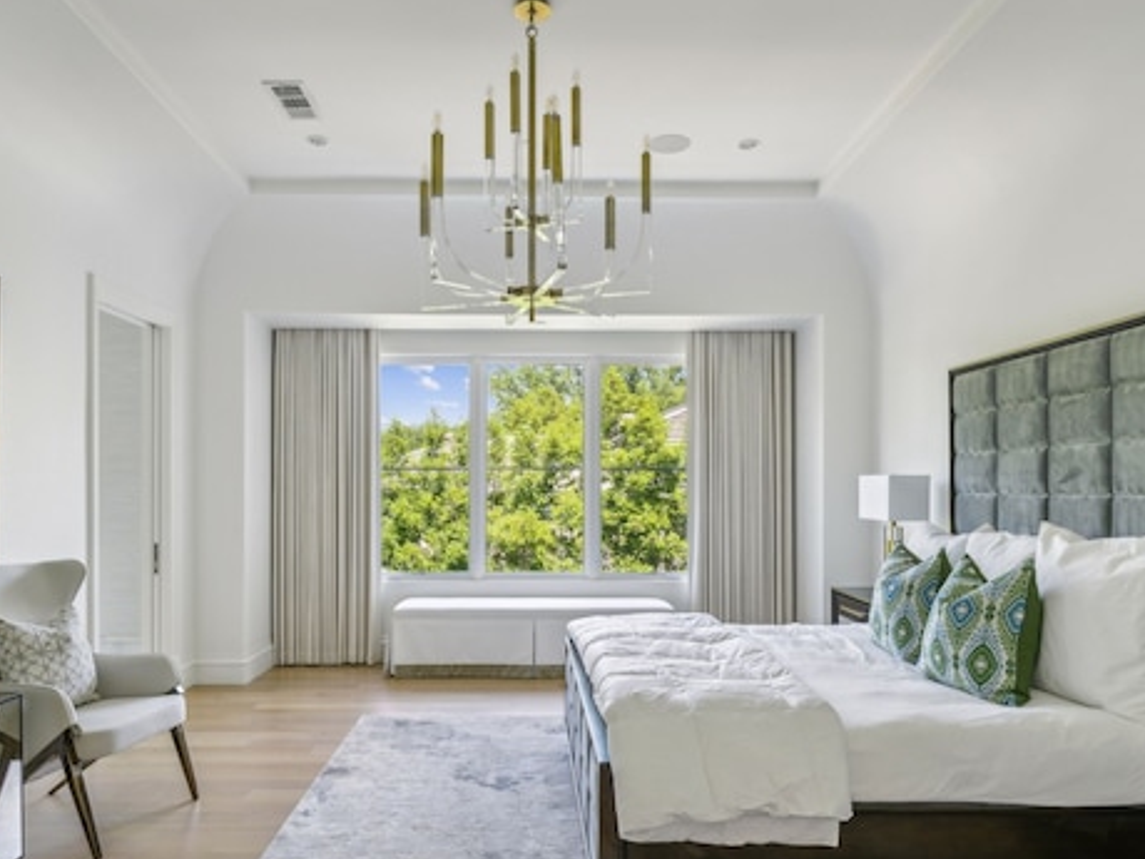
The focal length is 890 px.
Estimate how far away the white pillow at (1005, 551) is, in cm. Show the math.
Edges: (964, 551), (1035, 551)
Physical size ≈ 25.1 cm
Apparent size = 1035 - 964 = 71 px
Distance from the camera = focal length × physical size / apparent size = 890 × 25.1 / 71 = 314.6 cm
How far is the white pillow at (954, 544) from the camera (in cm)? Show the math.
Edges: (902, 527), (996, 530)
Physical size ≈ 39.9 cm
Apparent size = √((996 - 902)² + (530 - 527)²) = 94 px
Distance from the camera = focal length × physical size / apparent size = 890 × 39.9 / 94 = 377.8 cm
